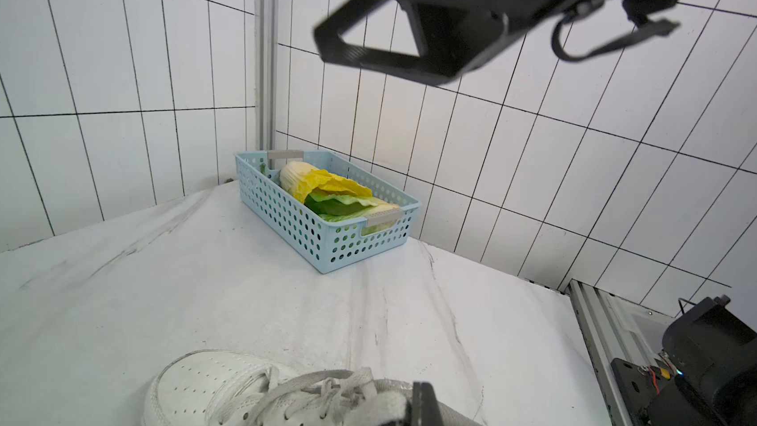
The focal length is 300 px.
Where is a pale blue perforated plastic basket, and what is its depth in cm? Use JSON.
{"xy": [334, 244], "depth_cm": 40.6}
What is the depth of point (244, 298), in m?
0.35
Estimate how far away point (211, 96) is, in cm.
53.9
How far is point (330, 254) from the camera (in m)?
0.41
